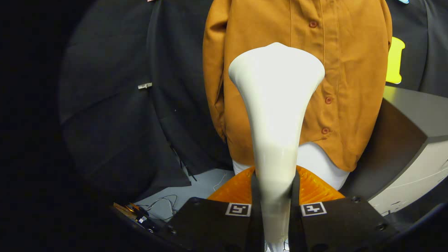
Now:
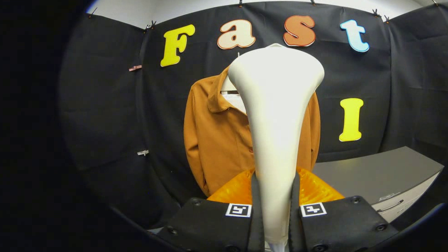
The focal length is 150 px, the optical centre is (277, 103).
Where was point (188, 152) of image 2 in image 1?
[207, 35]
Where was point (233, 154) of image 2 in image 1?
[282, 33]
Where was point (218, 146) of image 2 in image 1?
[259, 21]
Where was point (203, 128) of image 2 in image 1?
[241, 0]
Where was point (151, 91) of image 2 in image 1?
[167, 16]
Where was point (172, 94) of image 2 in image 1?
[193, 14]
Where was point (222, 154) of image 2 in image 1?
[264, 33]
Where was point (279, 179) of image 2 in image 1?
on the gripper
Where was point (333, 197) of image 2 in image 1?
on the gripper
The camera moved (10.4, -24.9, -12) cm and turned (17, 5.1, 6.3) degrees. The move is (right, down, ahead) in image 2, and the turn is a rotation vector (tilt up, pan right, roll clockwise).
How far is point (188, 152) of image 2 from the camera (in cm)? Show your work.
In image 1: (207, 35)
Lens distortion: too large to triangulate
Depth by eye ≈ 40.2 cm
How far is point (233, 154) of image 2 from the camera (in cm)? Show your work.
In image 1: (282, 33)
Lens distortion: too large to triangulate
Depth by eye ≈ 41.6 cm
